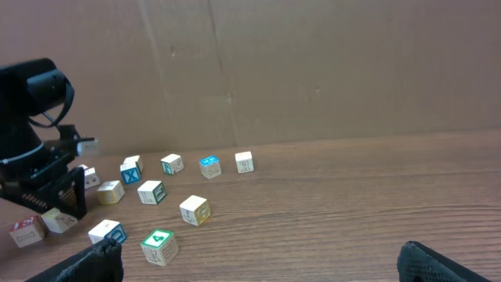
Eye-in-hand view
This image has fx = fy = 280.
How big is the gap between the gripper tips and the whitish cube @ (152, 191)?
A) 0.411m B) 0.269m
A
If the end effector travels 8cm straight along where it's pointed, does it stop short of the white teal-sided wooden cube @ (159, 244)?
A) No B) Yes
B
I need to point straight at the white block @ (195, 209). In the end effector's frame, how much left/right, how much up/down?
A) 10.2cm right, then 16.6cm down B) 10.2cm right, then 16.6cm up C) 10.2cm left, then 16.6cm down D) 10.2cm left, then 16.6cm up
C
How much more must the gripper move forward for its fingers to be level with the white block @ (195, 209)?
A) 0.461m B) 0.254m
B
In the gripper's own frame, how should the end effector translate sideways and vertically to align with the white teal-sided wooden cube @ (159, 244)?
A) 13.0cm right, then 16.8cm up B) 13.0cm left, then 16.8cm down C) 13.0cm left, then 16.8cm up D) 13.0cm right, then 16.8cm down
B
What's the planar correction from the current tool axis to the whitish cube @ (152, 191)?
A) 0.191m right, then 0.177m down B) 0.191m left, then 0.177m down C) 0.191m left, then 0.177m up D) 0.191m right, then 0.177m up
B
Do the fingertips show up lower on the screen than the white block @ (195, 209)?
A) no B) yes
B
